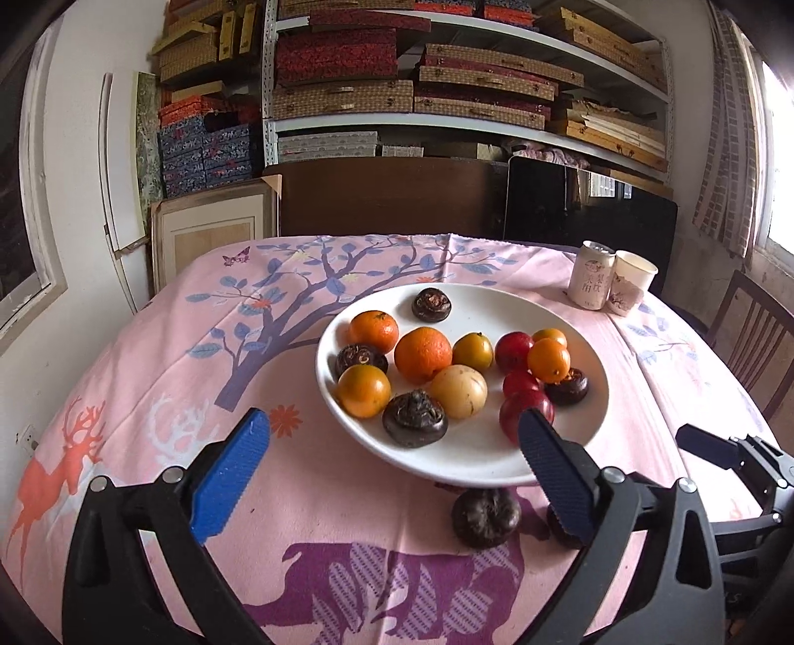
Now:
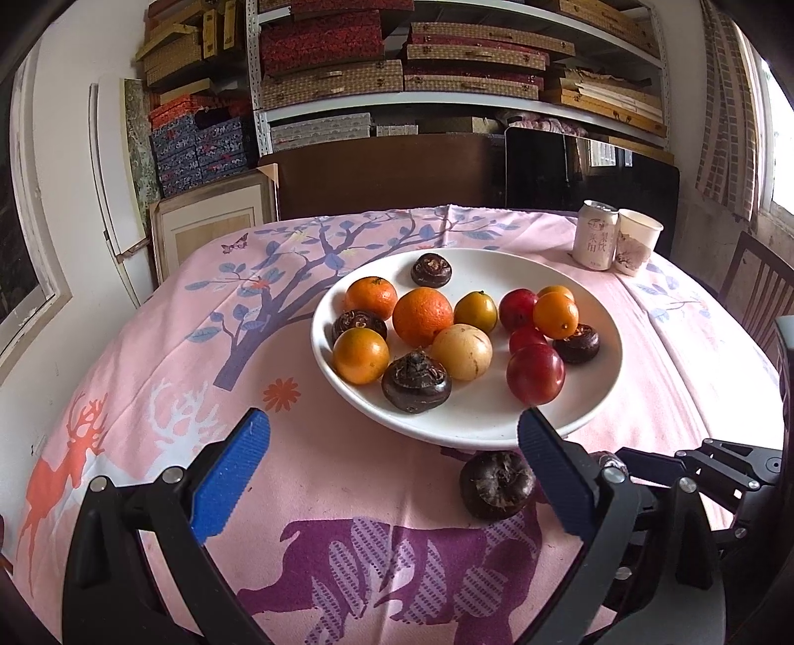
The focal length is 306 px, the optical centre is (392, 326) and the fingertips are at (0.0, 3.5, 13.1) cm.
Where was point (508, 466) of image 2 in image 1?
[497, 501]
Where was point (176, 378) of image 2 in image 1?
[177, 393]
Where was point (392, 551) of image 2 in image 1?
[388, 573]
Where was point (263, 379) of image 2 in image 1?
[265, 403]
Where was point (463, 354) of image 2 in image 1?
[460, 395]
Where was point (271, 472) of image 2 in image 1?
[273, 495]
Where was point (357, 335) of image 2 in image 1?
[362, 372]
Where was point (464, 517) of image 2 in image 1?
[455, 545]
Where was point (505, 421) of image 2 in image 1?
[496, 459]
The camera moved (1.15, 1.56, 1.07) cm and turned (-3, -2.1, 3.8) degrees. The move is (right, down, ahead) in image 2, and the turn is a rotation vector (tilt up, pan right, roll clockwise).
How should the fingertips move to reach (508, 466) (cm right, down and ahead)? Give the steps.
Match in image 1: (497, 501)
Lens distortion: too large to triangulate
Estimated depth ≈ 14.4 cm
Right of the camera ≈ 6.3 cm
Down from the camera ≈ 7.6 cm
Offset = (right, down, depth) - fingertips = (6.3, 7.6, 14.4) - (0.0, 3.5, 13.1) = (6.3, 4.1, 1.3) cm
Would the fingertips close on that exact spot? no
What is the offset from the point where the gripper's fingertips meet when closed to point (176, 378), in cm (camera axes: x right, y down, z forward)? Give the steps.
Match in image 1: (177, 393)
Lens distortion: large, but it has little effect on this depth
Without the rotation = (177, 393) rotated by (3, 2.1, -3.8) degrees = (200, 388)
Shift in x = 200 - 176 = 24 px
Pixels from centre = 200 - 392 = -192 px
Depth = (focal length × move right - pixels from centre × move ahead) / shift = (306 × 1.15 - (-192) × 1.07) / 24 = (351.9 - (-205.44)) / 24 = 557.34 / 24 = 23.2 cm
Right of the camera ≈ -20.3 cm
Down from the camera ≈ 4.9 cm
Offset = (right, down, depth) - fingertips = (-20.3, 4.9, 23.2) - (0.0, 3.5, 13.1) = (-20.3, 1.4, 10.1) cm
Would the fingertips close on that exact spot? no
